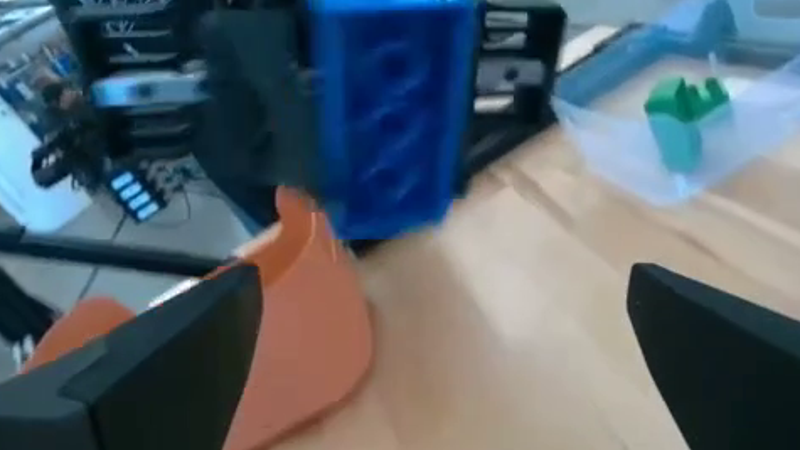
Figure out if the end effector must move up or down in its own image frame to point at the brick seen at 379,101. up
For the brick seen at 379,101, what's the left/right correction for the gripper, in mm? 16 millimetres left
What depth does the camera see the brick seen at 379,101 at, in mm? 129 millimetres
